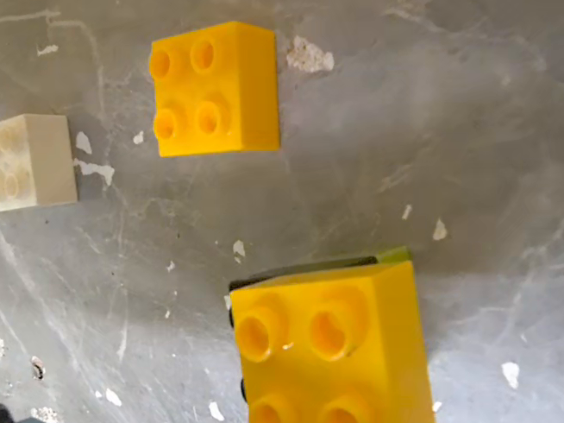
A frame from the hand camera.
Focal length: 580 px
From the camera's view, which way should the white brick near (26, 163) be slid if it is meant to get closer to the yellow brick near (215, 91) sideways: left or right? right
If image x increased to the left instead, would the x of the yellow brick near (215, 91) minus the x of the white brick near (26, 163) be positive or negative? negative
